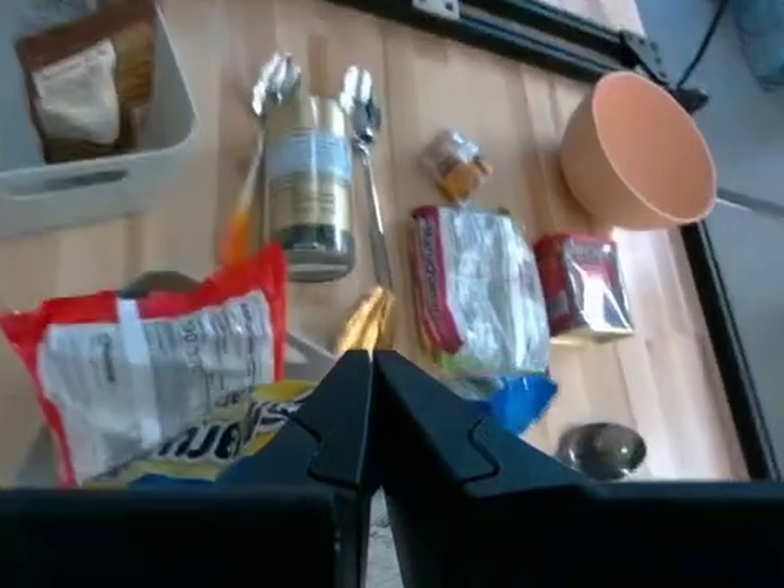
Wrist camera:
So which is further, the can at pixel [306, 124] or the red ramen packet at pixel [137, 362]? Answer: can
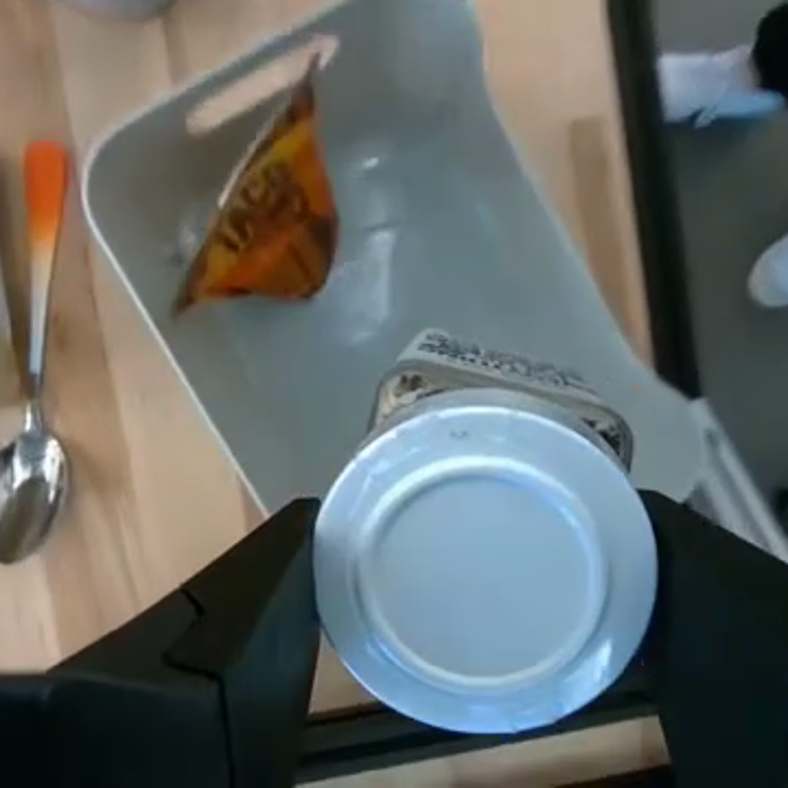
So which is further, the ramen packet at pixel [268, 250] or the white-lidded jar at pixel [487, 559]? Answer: ramen packet
